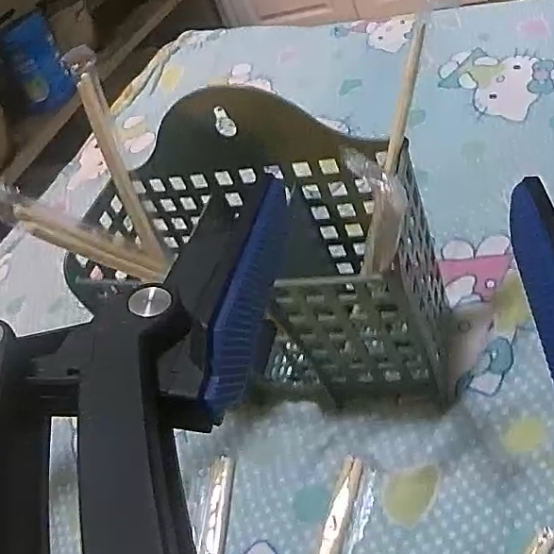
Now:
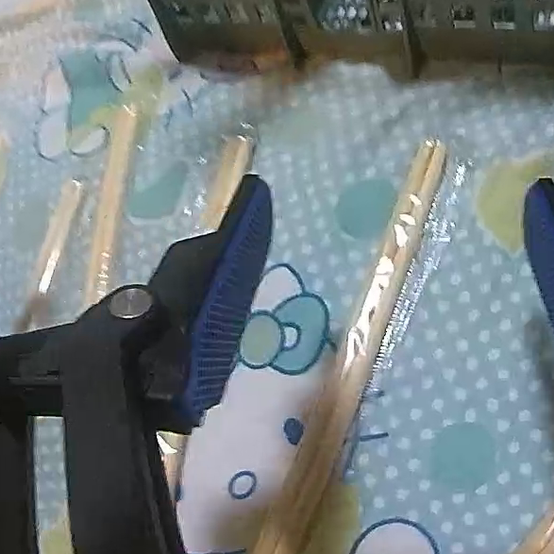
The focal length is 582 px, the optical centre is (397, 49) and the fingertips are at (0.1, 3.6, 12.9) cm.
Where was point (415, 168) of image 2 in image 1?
[342, 476]
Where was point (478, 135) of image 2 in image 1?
[383, 451]
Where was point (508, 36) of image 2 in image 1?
[397, 384]
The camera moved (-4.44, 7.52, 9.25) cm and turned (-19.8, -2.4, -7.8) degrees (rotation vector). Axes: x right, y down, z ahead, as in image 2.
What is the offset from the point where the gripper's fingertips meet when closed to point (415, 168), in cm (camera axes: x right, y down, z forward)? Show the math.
In image 1: (342, 476)
Lens distortion: too large to triangulate
Estimated depth: about 19.1 cm
Right of the camera = (x - centre x) * depth / focal length = (415 - 397) * 19.1 / 582 = 0.6 cm
Down from the camera = (y - centre y) * depth / focal length = (168 - 49) * 19.1 / 582 = 3.9 cm
From the fingertips = (right, down, depth) - fingertips = (0.6, 3.9, 19.1) - (0.1, 3.6, 12.9) = (0.5, 0.3, 6.2) cm
Would closing now pinch that exact spot? no
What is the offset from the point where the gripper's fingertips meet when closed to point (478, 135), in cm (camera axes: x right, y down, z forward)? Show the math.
In image 1: (383, 451)
Lens distortion: too large to triangulate
Estimated depth: about 19.6 cm
Right of the camera = (x - centre x) * depth / focal length = (478 - 397) * 19.6 / 582 = 2.7 cm
Down from the camera = (y - centre y) * depth / focal length = (135 - 49) * 19.6 / 582 = 2.9 cm
From the fingertips = (right, down, depth) - fingertips = (2.7, 2.9, 19.6) - (0.1, 3.6, 12.9) = (2.6, -0.7, 6.7) cm
Would closing now pinch that exact spot? no
